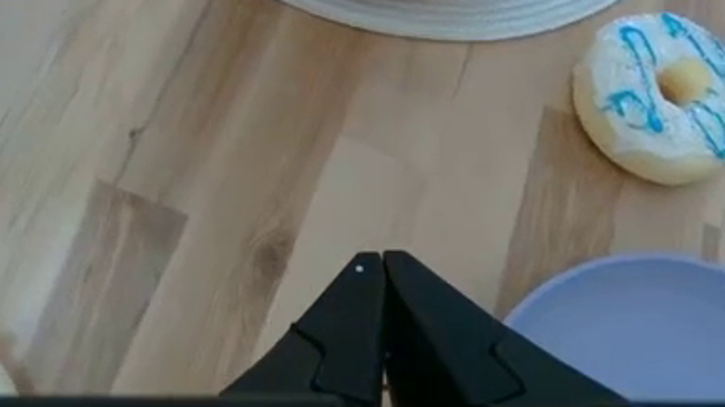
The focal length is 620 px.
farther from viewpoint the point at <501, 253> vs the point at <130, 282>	point at <501, 253>
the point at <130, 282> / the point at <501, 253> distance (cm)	15
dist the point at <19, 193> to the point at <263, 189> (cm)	9
